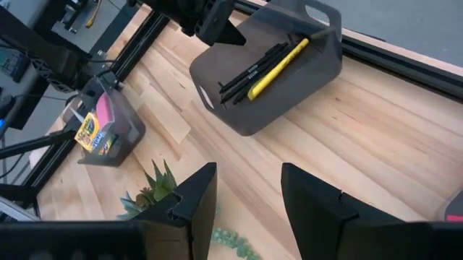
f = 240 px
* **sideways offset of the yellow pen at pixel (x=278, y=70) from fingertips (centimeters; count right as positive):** 6.0
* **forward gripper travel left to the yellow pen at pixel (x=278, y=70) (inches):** 10.0
